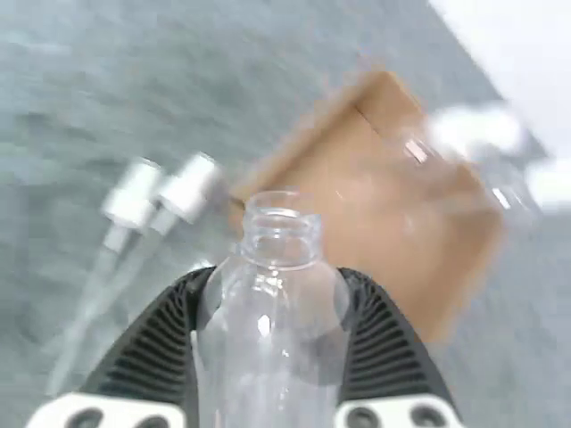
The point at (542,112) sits 15.9 inches from the camera.
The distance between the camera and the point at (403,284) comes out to 12.3 inches.
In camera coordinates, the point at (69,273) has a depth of 9.1 inches.
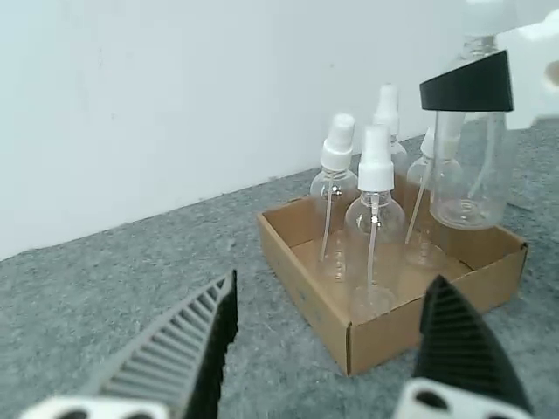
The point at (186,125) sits 18.1 inches from the camera.
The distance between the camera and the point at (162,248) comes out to 15.9 inches.
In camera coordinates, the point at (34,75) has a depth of 15.3 inches.
